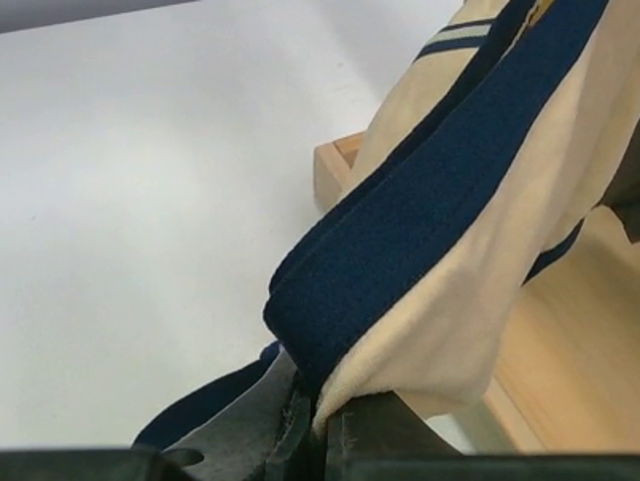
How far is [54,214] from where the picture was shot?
503mm

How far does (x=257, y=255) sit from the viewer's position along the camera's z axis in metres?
0.483

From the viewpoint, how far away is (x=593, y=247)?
0.489 m

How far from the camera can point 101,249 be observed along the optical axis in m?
0.483

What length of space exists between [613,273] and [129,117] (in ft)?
1.412

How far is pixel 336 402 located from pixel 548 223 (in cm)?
6.9

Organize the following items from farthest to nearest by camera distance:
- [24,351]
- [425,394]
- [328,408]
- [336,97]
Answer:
[336,97] → [24,351] → [425,394] → [328,408]

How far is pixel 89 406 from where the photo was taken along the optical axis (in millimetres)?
408

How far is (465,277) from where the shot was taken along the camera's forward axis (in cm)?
10.9

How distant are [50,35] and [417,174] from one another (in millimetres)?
638

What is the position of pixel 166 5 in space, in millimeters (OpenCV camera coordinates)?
(-168, -258, 705)

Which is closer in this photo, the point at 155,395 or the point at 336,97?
the point at 155,395

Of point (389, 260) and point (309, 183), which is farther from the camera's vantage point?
point (309, 183)

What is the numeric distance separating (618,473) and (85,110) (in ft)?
1.980

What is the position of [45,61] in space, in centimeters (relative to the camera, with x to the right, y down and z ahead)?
(-26.3, -17.2, 61.7)

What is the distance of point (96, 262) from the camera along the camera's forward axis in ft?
1.561

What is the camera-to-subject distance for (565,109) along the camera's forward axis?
0.423 feet

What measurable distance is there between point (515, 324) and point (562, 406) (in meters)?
0.067

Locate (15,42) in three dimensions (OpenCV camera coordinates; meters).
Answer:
(-0.299, -0.195, 0.634)

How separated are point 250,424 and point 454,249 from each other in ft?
0.144

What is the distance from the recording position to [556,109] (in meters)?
0.126

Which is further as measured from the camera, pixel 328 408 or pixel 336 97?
pixel 336 97

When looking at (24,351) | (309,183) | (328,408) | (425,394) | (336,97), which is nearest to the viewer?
(328,408)
